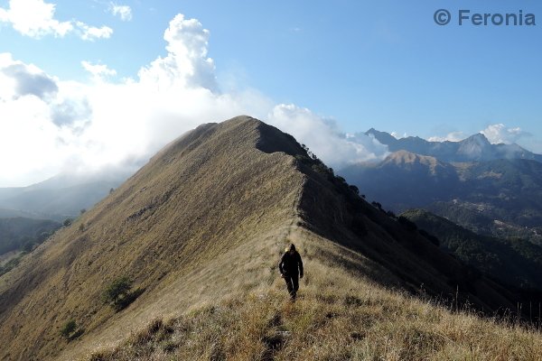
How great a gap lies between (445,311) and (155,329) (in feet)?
28.9

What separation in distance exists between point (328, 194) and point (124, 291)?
32.4 meters

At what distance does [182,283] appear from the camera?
37625 mm

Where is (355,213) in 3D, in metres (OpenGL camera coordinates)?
(14.18, -5.54, -60.16)

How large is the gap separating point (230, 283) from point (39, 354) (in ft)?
154

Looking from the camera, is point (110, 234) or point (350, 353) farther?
point (110, 234)

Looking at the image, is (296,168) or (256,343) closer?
(256,343)

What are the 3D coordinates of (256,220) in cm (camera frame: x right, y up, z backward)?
(-196, -528, -4703)

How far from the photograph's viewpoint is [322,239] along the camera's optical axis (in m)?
30.0

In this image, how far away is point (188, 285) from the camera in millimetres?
33938

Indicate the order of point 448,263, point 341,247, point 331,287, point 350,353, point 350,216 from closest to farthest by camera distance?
point 350,353, point 331,287, point 341,247, point 350,216, point 448,263

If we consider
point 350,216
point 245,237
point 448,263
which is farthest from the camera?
point 448,263

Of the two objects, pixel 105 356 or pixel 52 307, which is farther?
pixel 52 307

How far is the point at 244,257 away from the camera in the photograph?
29359mm

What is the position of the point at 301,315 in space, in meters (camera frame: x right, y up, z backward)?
(0.83, -3.69, -9.78)

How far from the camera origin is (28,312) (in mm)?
67125

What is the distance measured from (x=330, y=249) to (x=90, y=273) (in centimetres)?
5753

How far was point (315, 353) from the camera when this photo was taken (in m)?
7.36

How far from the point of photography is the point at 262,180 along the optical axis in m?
61.9

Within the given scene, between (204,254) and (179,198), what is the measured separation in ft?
103

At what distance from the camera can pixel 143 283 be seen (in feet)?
171

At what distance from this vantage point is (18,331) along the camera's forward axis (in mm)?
62812

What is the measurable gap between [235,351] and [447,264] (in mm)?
80749
